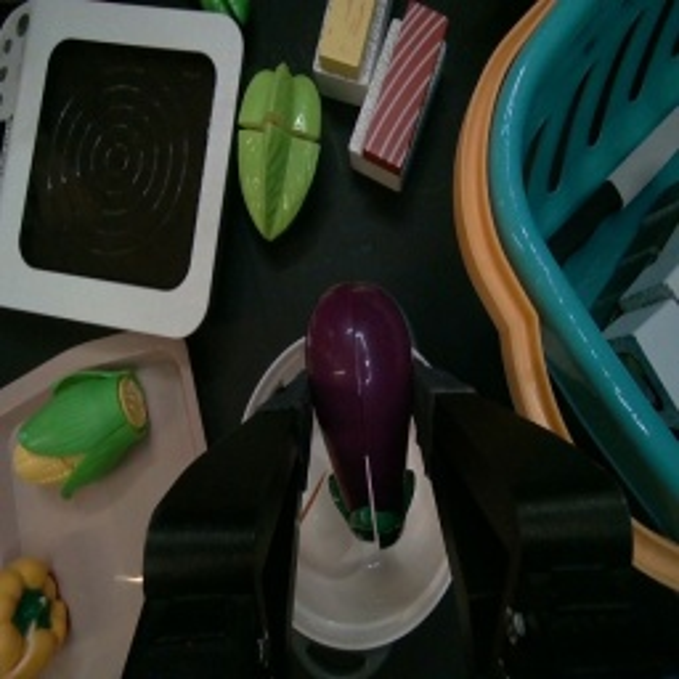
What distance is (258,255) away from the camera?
10.50 inches

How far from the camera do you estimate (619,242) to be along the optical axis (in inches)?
9.46

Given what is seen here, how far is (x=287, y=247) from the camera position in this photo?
266 mm

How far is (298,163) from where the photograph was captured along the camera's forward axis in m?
0.25

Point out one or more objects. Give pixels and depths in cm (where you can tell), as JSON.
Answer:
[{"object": "white scale", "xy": [112, 160]}, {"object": "white bowl", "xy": [372, 590]}, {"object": "purple eggplant", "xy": [362, 372]}, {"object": "teal-blue slatted basket", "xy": [600, 253], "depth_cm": 24.0}]

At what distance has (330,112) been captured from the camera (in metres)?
0.27
